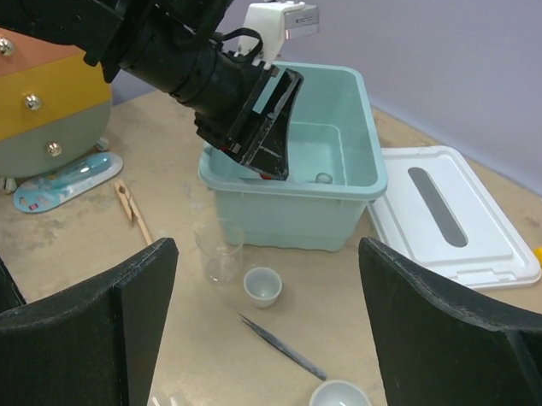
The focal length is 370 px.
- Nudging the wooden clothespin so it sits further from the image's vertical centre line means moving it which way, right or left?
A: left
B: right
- A
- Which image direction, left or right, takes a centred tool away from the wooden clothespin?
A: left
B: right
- B
